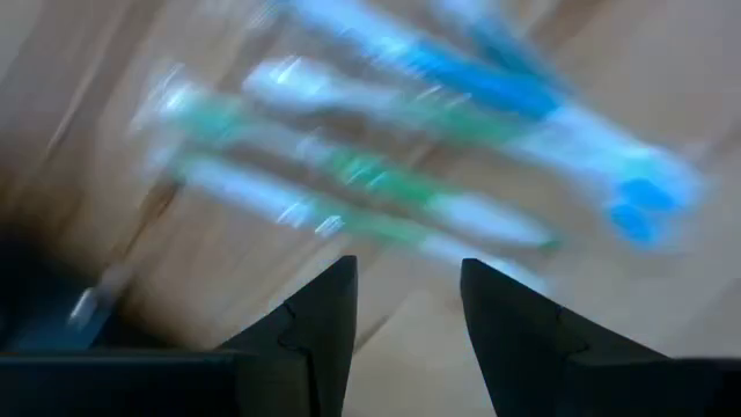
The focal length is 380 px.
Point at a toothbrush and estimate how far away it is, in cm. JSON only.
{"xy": [294, 207], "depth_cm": 17.3}
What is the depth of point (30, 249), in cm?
17.3
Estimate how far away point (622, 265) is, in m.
0.20
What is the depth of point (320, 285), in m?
0.08
